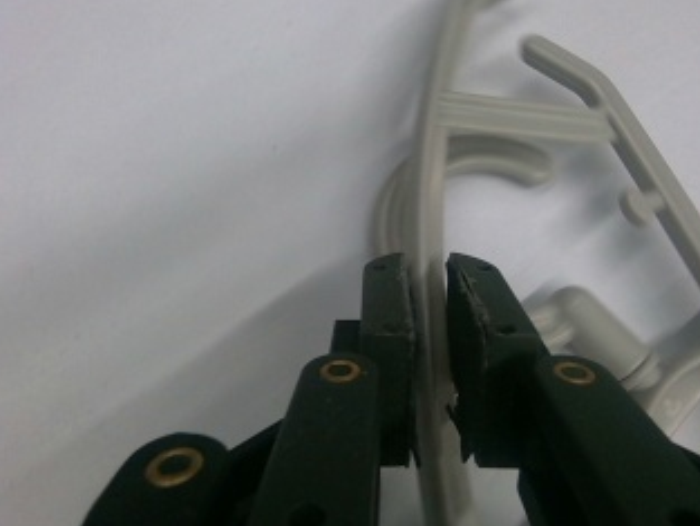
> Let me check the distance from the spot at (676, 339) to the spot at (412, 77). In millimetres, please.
Approximately 111 mm
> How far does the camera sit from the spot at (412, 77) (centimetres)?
Approximately 15.8 cm
